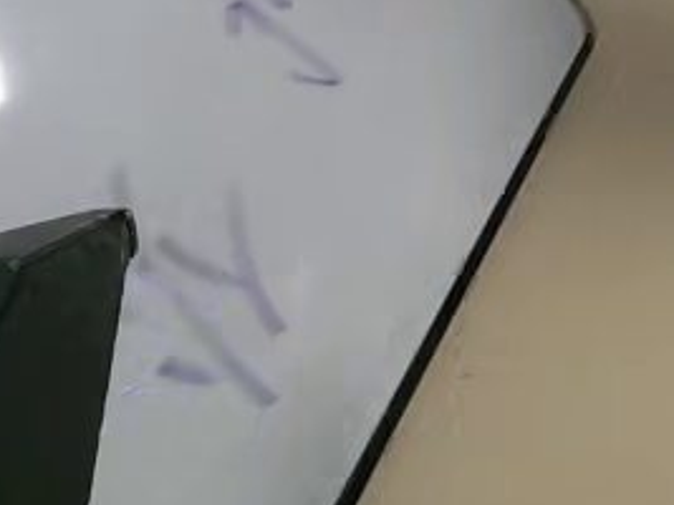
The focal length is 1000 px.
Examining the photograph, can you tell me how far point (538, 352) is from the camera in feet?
0.830

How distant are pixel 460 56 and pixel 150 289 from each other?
13.7 centimetres

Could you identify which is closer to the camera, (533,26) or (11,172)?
(11,172)

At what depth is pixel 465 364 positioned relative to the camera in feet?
0.812

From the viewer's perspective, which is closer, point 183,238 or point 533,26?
point 183,238

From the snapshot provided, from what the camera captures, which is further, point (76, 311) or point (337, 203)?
point (337, 203)

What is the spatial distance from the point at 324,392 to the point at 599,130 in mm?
155

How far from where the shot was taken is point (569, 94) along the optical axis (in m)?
0.335

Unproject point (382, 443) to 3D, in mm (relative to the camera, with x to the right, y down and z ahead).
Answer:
(10, 41, 222)

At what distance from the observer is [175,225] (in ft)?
0.670

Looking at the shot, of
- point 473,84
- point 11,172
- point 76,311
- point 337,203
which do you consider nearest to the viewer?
point 76,311

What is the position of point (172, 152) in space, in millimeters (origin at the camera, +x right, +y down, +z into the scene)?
(-34, -21, 210)

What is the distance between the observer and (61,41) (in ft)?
0.653

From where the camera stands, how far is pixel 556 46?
13.12 inches

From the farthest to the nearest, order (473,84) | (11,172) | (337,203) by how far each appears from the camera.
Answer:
1. (473,84)
2. (337,203)
3. (11,172)

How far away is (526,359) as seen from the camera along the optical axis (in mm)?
251

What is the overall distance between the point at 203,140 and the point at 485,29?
0.127 meters

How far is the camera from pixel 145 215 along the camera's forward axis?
7.88 inches

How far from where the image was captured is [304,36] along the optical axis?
24.9cm

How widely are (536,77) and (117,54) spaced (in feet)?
0.516

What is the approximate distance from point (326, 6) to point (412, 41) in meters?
0.032

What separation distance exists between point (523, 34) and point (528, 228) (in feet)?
0.246

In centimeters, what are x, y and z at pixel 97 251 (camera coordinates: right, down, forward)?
(-2.2, 0.0, 9.5)
